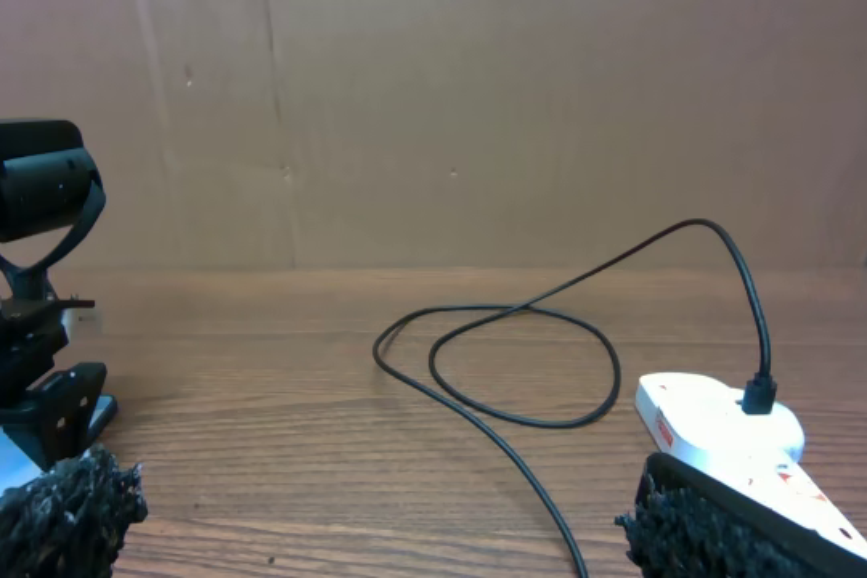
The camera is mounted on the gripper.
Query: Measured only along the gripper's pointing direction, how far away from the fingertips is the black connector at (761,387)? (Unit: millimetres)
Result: about 174mm
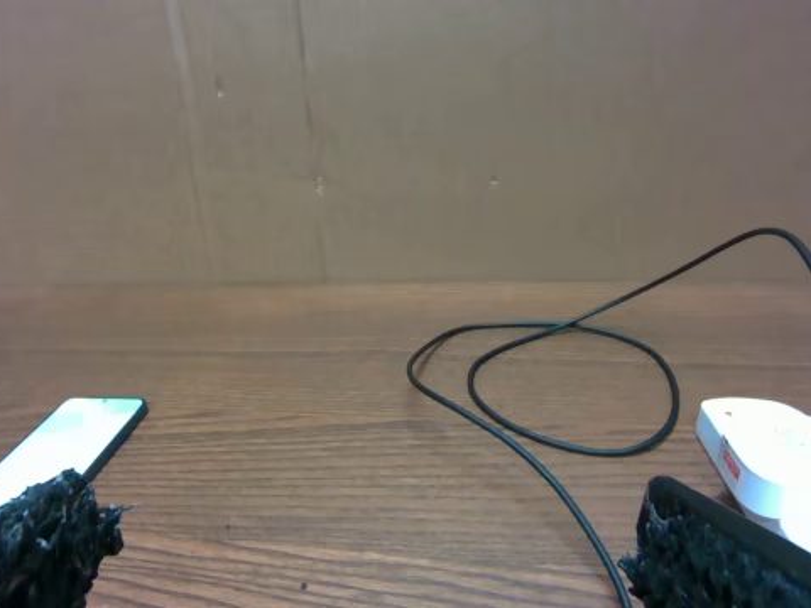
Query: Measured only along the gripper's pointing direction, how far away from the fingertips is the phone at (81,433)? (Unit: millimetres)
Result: about 261mm
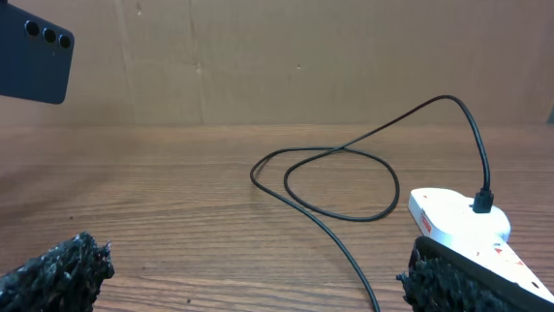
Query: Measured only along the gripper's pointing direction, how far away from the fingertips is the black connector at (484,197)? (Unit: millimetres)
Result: about 174mm
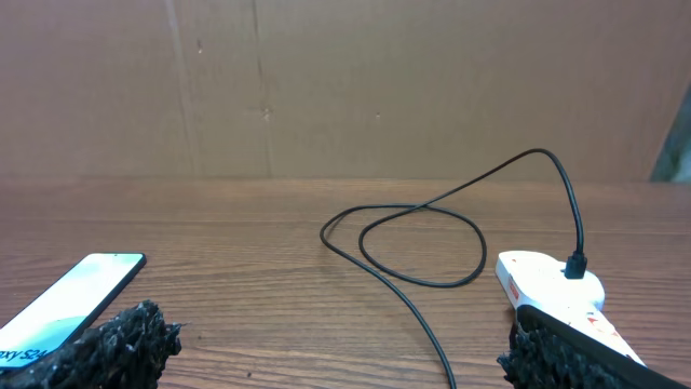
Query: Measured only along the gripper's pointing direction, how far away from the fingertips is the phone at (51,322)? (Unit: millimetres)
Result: about 174mm
